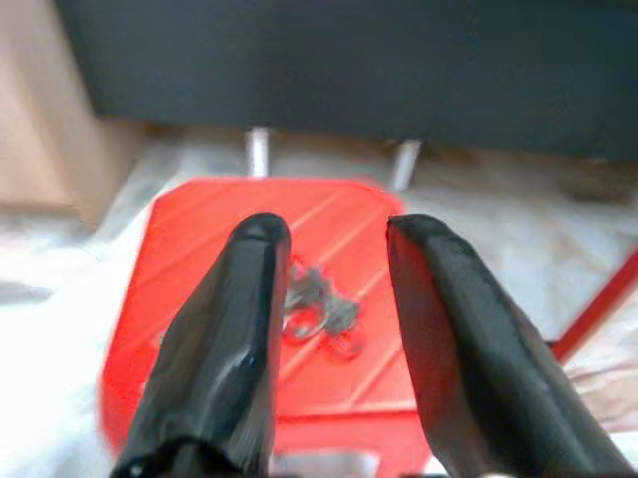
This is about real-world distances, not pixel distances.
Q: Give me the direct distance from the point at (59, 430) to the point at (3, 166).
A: 53.3cm
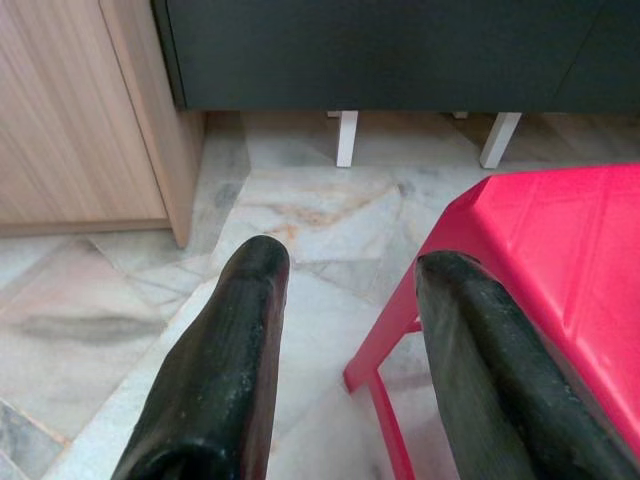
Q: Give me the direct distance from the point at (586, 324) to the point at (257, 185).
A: 83.5cm
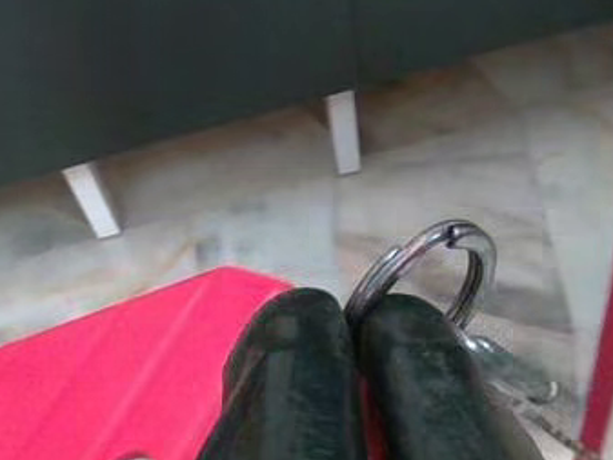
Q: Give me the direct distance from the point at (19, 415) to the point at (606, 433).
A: 33.0cm
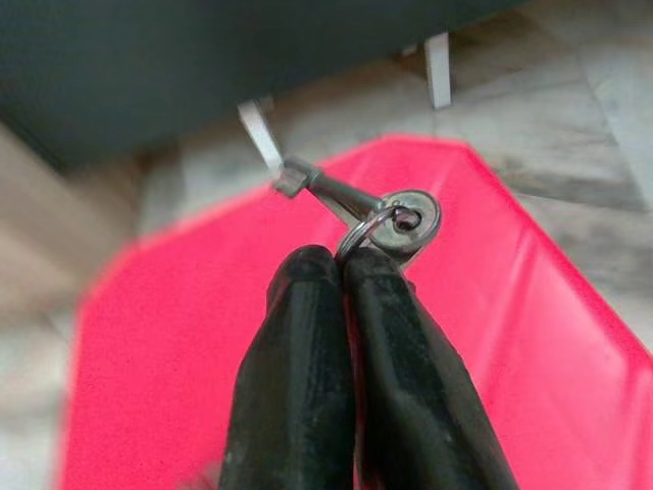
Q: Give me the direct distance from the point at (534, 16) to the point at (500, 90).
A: 26.4cm
